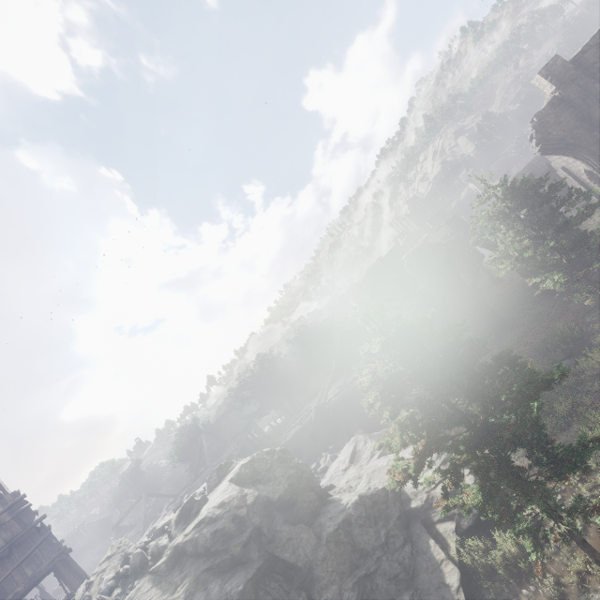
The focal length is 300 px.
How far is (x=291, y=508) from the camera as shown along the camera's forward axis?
445 inches

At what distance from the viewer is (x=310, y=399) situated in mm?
38156

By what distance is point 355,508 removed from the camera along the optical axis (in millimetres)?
10984

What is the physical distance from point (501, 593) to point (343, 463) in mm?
10687

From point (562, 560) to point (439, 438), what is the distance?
451cm

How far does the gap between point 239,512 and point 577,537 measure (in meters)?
9.19

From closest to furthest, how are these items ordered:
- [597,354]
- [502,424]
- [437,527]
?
[502,424], [437,527], [597,354]

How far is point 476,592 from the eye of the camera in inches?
336

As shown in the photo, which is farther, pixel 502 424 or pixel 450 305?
pixel 450 305

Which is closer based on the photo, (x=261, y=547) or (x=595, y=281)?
(x=261, y=547)

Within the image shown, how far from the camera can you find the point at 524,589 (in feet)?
25.5

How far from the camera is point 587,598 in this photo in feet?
22.2

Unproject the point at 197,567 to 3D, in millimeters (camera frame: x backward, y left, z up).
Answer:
(-9383, 3211, -8371)

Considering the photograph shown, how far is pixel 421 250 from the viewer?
22375 mm

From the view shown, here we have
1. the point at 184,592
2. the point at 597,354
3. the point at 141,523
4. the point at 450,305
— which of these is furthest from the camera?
the point at 141,523

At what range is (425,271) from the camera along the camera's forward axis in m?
22.4

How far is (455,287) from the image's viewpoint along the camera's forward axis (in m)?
22.0

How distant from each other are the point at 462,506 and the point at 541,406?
3.62 m

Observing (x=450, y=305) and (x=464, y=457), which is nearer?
(x=464, y=457)

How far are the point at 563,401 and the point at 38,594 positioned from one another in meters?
34.2

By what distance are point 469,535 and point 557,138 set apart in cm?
2362

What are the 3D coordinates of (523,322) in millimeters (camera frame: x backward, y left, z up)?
(-20094, -14976, -1476)

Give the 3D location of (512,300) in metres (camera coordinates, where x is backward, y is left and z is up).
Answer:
(-23.31, -16.50, -0.04)
